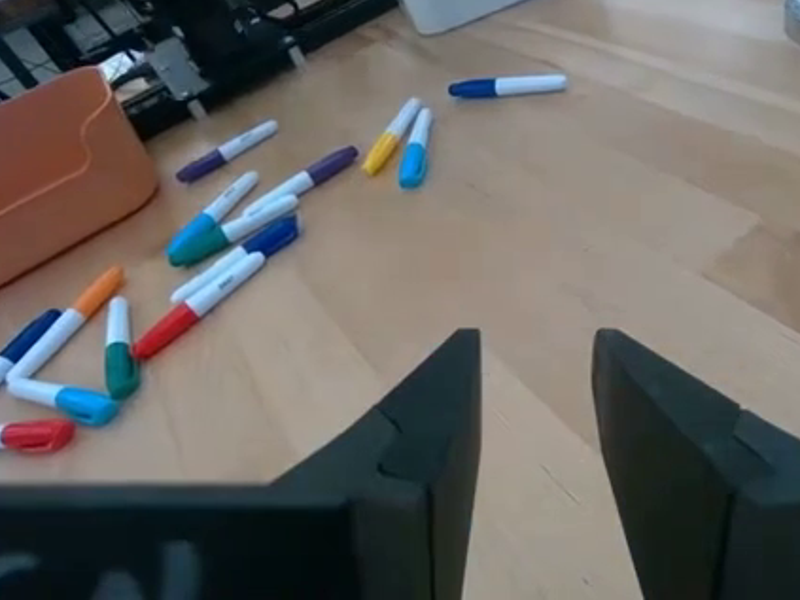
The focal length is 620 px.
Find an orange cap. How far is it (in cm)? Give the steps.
Pixel: (108, 281)
Endpoints: (79, 311), (122, 269)
Apparent size = √((122 - 79)² + (311 - 269)²) = 60 px
Physical size ≈ 3.5 cm
Depth = focal length × physical size / apparent size = 620 × 3.5 / 60 = 36.2 cm
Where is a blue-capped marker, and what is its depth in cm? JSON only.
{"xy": [411, 171], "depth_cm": 38.5}
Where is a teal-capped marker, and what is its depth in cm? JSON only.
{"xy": [121, 373], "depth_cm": 31.5}
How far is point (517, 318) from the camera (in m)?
0.287
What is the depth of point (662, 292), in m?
0.275
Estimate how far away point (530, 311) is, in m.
0.287
